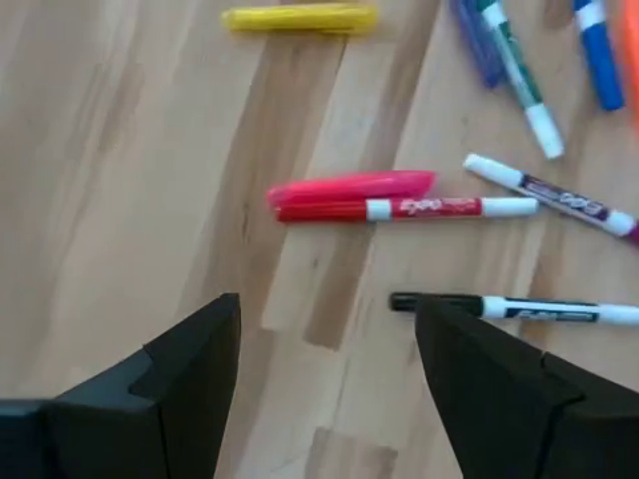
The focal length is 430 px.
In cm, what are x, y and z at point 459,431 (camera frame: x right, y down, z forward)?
(2.8, 3.8, 8.6)

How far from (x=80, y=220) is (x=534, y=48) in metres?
0.270

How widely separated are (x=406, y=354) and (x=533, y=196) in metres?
0.108

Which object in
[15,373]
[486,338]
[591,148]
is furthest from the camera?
[591,148]

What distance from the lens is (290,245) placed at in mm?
230

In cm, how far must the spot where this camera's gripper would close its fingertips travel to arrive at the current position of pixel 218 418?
3.8

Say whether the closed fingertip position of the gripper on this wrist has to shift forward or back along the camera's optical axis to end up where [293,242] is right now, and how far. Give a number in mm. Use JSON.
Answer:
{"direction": "forward", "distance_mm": 121}

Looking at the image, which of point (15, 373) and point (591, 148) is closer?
point (15, 373)

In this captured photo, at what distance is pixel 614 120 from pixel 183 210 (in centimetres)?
24.3

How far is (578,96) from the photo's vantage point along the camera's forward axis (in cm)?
24.6

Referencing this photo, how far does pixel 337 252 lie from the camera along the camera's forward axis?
0.758ft

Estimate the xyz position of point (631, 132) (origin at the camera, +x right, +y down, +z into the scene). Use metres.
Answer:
(0.172, -0.059, 0.245)

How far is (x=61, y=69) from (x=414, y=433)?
0.276 metres

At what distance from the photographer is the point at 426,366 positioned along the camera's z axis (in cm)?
10.1

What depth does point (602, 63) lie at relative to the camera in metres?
0.242

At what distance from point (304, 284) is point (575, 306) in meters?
0.141

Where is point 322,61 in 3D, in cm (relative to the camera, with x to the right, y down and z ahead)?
(0.2, -9.9, 24.2)

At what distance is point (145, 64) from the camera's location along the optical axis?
9.33 inches

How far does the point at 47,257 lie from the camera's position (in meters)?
0.223

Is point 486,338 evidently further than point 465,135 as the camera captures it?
No

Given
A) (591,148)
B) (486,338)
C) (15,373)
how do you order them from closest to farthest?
1. (486,338)
2. (15,373)
3. (591,148)

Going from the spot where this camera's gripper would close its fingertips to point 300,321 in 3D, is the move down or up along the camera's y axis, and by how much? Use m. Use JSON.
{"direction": "down", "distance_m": 0.023}

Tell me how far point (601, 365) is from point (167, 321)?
0.229 m

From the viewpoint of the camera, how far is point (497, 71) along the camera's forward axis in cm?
24.0

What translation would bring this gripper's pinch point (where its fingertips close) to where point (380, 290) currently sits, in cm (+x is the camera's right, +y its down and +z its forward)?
(2.7, 0.7, 12.0)

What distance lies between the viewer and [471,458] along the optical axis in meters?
0.082

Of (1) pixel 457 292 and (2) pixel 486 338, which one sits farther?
(1) pixel 457 292
